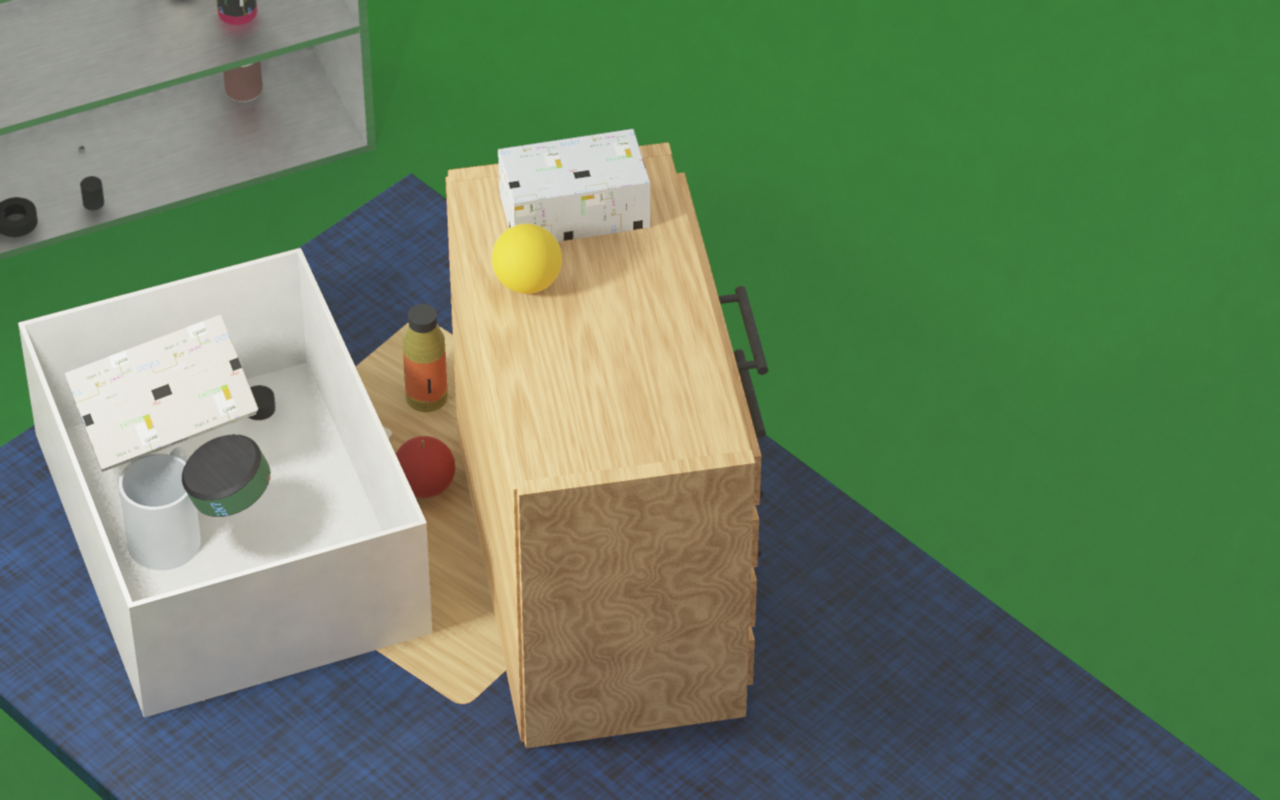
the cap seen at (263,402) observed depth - 4.31 m.
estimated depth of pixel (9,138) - 5.74 m.
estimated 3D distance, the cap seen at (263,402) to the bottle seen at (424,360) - 0.18 m.
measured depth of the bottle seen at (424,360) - 4.27 m.
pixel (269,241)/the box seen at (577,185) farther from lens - Pixel (269,241).
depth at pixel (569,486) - 3.76 m.
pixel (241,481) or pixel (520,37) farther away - Pixel (520,37).
